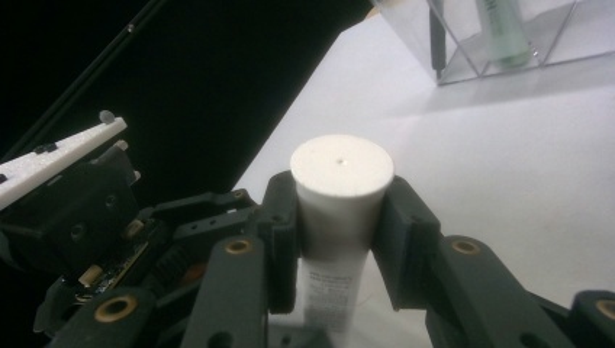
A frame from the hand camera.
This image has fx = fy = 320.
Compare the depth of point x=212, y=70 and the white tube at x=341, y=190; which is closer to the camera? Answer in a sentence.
Measured from the camera, the closer of point x=212, y=70 and the white tube at x=341, y=190 is the white tube at x=341, y=190.

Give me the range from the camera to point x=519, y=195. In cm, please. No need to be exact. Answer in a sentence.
In camera coordinates, point x=519, y=195 has a depth of 16 centimeters.

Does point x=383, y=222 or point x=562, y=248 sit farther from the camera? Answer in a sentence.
Of point x=383, y=222 and point x=562, y=248, the more distant from the viewpoint is point x=562, y=248.

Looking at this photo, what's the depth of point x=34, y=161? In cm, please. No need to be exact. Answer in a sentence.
The depth of point x=34, y=161 is 14 centimeters.

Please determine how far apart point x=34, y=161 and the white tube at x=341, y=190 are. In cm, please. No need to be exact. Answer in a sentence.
The distance of point x=34, y=161 from the white tube at x=341, y=190 is about 15 centimeters.

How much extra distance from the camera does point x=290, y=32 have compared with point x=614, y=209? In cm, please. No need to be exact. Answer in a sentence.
Behind point x=614, y=209, at a greater camera distance, sits point x=290, y=32, by 112 centimeters.

